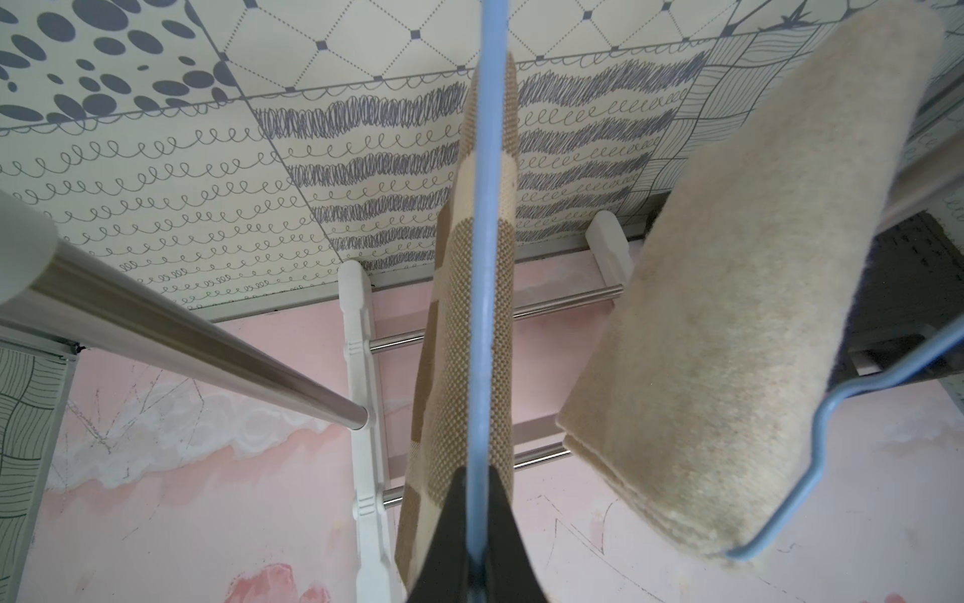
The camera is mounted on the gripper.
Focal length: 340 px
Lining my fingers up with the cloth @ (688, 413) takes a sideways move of 11.2 cm to the right.
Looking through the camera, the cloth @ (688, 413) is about 17.8 cm away.
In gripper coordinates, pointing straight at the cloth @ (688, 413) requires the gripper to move down.
